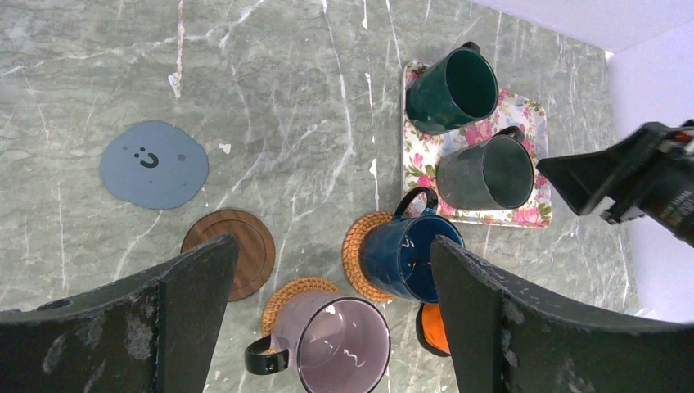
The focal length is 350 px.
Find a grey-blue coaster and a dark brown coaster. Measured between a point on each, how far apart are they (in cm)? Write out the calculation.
Grey-blue coaster: at (155, 165), depth ≈ 33.0 cm
Dark brown coaster: at (232, 221), depth ≈ 35.3 cm
Offset across the image ≈ 8.5 cm
Depth offset = 35.3 − 33.0 = 2.3 cm
Total distance = √(offset across the image² + depth offset²) = √(8.5² + 2.3²) = 8.8 cm
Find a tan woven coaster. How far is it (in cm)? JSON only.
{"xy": [374, 219], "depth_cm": 42.9}
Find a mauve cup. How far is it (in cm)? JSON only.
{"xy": [328, 340], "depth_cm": 37.5}
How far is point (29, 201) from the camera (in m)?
0.287
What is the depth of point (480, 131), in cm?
53.7
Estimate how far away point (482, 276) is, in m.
0.097
